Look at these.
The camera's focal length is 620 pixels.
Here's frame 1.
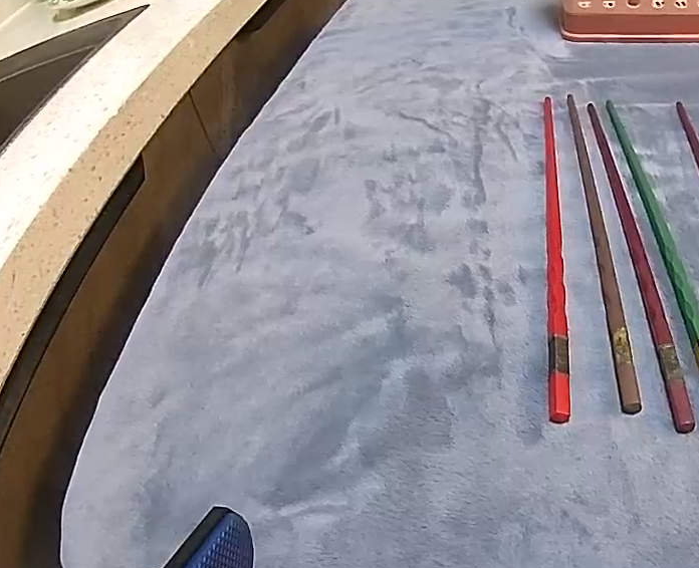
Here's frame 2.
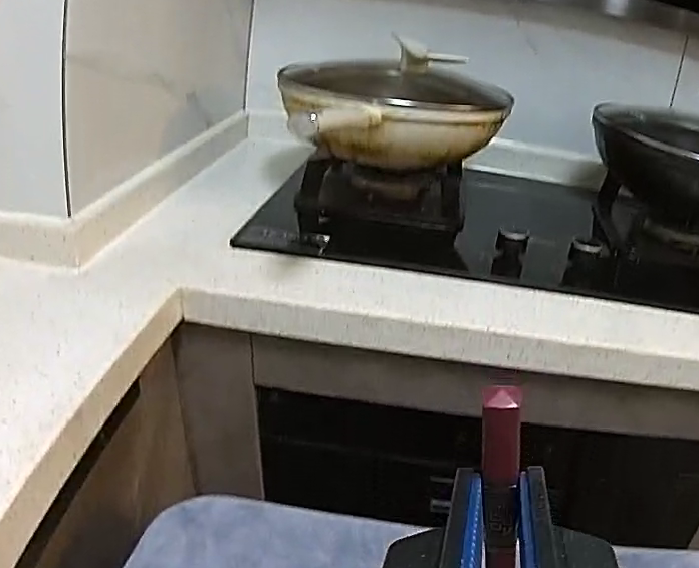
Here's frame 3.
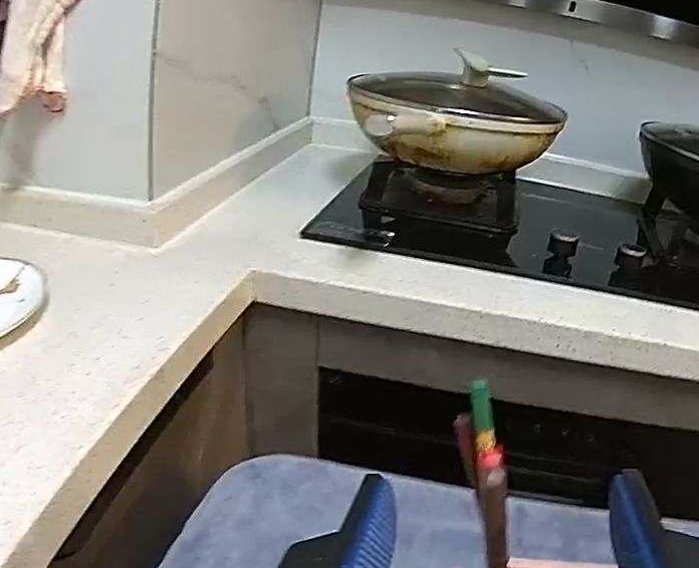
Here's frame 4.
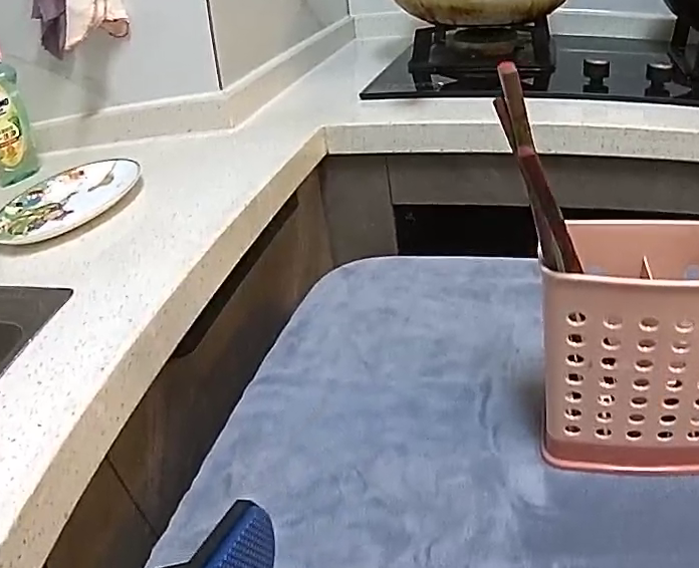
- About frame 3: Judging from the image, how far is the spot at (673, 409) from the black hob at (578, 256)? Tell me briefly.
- Roughly 25.4 cm in a straight line.
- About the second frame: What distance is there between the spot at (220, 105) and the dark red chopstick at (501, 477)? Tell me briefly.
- Straight line: 103.0 cm.
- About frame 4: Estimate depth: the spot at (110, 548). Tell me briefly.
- Roughly 41.9 cm from the viewpoint.
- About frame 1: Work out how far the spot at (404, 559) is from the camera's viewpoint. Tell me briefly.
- Roughly 21.0 cm from the viewpoint.
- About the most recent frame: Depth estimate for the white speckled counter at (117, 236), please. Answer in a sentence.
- Its depth is about 60.6 cm.
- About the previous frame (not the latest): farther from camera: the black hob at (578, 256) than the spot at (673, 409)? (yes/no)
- Yes
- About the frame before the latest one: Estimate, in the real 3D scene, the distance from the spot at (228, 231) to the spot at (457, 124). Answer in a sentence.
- I get 32.2 cm.
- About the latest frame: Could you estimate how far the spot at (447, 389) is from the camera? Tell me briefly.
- Approximately 44.2 cm.
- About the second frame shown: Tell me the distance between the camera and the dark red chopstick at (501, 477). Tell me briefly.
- Somewhere near 10.9 cm.
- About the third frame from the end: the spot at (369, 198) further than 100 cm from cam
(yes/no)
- No
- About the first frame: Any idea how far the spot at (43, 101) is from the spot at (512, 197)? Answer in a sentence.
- I get 39.6 cm.
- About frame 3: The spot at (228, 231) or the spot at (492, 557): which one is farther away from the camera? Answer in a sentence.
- That would be the spot at (228, 231).
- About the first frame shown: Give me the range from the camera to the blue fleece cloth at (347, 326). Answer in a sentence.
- The depth is 29.6 cm.
